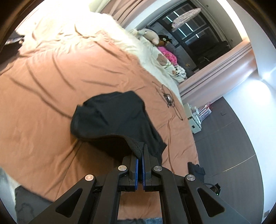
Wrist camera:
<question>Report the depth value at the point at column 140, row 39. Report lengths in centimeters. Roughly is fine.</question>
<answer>118cm</answer>
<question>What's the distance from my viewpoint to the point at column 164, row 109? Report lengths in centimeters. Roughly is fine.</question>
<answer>68cm</answer>
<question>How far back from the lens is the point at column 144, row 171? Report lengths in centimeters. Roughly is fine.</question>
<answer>7cm</answer>
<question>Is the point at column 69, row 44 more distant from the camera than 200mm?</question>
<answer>yes</answer>
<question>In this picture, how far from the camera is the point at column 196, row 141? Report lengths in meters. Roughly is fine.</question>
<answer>1.57m</answer>
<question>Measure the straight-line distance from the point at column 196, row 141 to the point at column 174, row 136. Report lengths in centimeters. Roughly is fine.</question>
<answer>124cm</answer>
